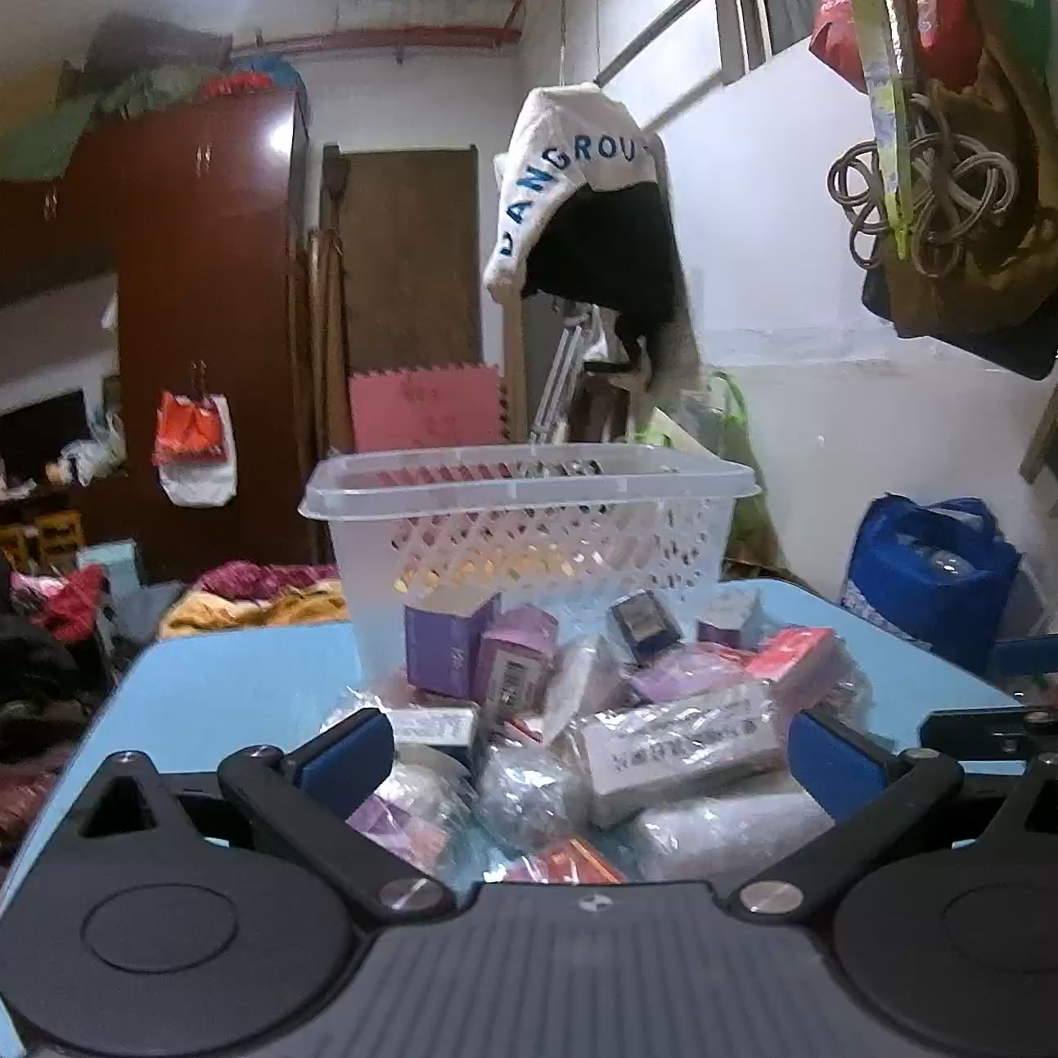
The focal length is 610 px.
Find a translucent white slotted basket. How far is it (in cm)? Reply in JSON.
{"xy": [559, 528], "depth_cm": 35.3}
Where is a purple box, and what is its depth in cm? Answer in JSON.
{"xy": [446, 623], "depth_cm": 29.9}
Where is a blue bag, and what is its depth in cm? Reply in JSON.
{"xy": [900, 587], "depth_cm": 71.8}
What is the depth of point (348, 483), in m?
0.453
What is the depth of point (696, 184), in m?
1.243
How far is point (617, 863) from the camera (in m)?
0.212
